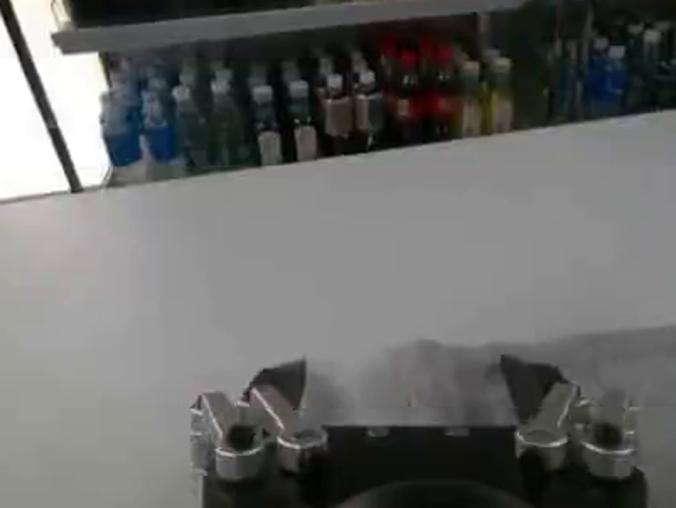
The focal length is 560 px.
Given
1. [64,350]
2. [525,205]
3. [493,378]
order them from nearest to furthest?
[493,378] → [64,350] → [525,205]

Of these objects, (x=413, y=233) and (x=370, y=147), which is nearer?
(x=413, y=233)

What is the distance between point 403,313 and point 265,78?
100.4cm

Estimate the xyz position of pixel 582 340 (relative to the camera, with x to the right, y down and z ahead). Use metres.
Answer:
(0.105, 0.037, 0.234)

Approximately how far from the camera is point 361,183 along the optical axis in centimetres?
35.4

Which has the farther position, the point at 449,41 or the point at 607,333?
the point at 449,41

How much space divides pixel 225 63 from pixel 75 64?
0.641 m

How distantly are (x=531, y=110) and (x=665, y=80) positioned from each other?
339 millimetres

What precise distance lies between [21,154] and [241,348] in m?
1.830

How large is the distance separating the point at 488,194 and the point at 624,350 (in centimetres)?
13.3

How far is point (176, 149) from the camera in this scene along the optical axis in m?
1.142

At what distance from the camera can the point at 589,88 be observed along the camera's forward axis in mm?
1187

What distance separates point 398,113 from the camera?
3.800 feet

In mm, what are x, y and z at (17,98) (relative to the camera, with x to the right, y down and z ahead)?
(-940, -458, 1677)

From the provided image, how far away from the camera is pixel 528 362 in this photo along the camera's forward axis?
22.7cm

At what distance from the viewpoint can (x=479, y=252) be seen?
287mm

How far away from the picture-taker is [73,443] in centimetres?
21.7

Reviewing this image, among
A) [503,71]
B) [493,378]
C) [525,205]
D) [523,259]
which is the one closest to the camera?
[493,378]

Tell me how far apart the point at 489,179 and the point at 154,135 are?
904 millimetres

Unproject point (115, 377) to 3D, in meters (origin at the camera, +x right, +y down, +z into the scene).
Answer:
(-0.093, 0.052, 0.241)

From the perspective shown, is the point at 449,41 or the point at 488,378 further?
the point at 449,41

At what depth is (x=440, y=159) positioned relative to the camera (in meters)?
0.370

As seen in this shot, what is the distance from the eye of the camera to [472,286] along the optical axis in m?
0.267
